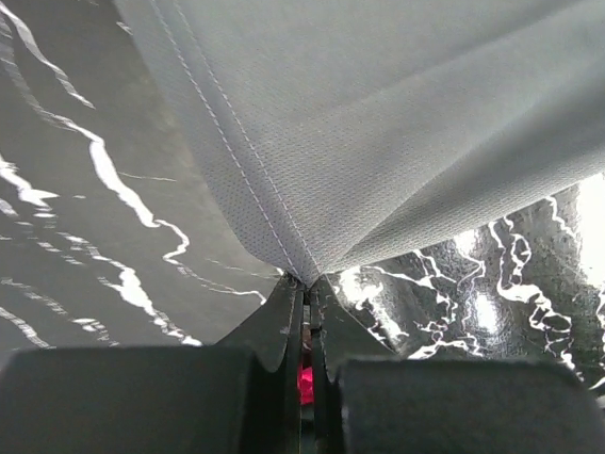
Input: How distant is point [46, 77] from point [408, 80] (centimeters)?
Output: About 14.8 cm
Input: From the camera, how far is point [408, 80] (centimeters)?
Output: About 17.5 cm
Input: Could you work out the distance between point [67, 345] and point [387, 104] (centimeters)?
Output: About 23.0 cm
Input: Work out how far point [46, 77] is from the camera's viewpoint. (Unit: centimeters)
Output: About 16.7 cm
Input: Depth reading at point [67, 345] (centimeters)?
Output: About 25.2 cm
